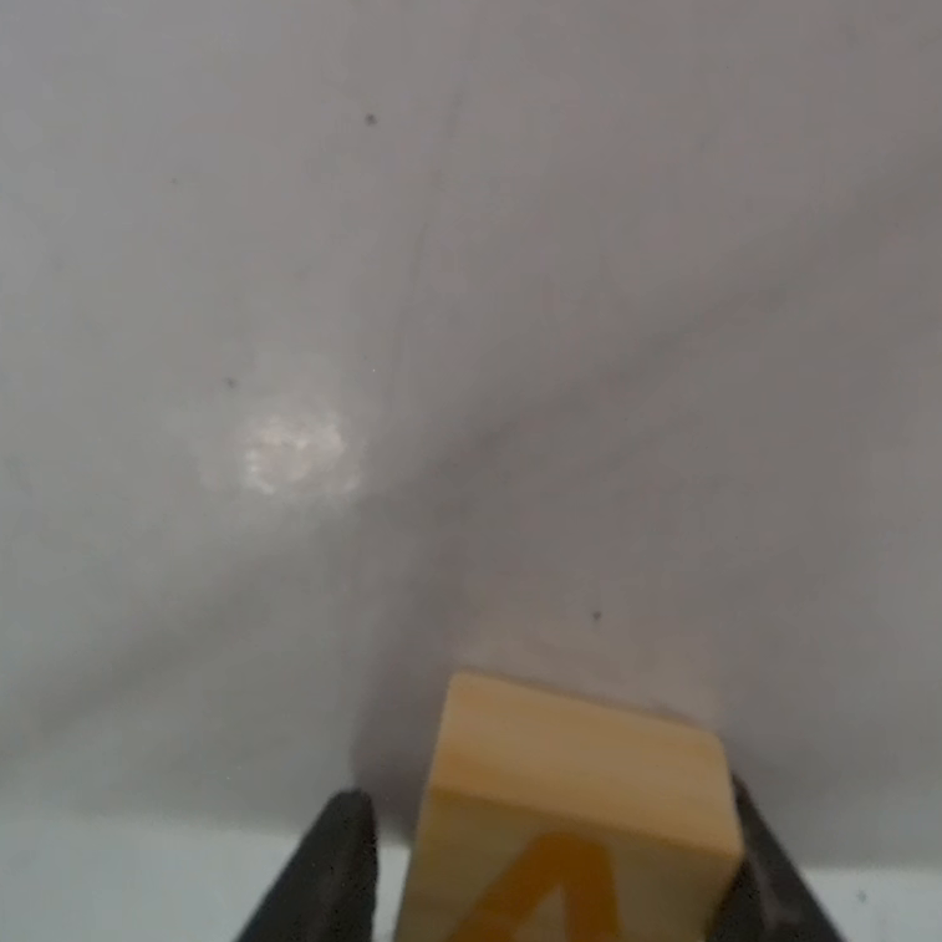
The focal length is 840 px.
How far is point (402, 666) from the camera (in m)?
0.09
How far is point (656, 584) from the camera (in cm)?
8.3
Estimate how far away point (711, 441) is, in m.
0.08
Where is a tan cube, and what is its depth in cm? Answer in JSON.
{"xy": [580, 834], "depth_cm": 7.9}
